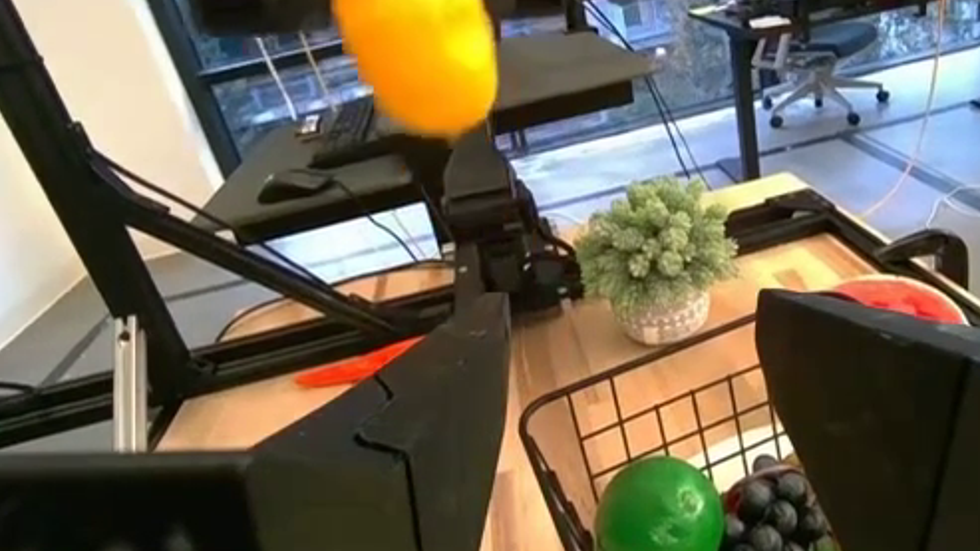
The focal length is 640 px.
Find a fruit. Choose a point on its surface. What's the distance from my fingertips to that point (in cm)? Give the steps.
Where the fingertips would meet: pixel (637, 315), depth ≈ 10.9 cm
Fruit: pixel (658, 514), depth ≈ 32.6 cm
Forward = object depth - fingertip depth = 32.6 - 10.9 = 21.7 cm
Right of the fingertips ≈ 3.2 cm
Down from the fingertips ≈ 13.9 cm
Straight-line distance = √(forward² + right² + down²) = √(21.7² + 3.2² + 13.9²) = 26.0 cm
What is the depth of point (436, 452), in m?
0.06
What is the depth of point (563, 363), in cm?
60.0
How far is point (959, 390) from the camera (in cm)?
6.2
